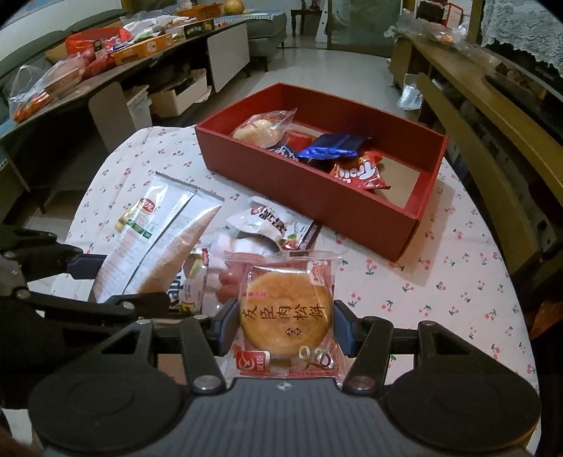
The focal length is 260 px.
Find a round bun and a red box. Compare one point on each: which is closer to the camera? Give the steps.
Round bun: at (286, 313), depth ≈ 13.1 cm
Red box: at (360, 214), depth ≈ 24.3 cm
Depths: 13.1 < 24.3
Answer: round bun
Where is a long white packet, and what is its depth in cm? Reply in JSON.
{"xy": [169, 221], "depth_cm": 17.2}
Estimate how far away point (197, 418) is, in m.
0.043
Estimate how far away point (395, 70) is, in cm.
114.7
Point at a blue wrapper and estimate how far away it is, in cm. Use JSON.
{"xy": [329, 145], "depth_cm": 33.1}
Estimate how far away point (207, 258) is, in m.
0.250
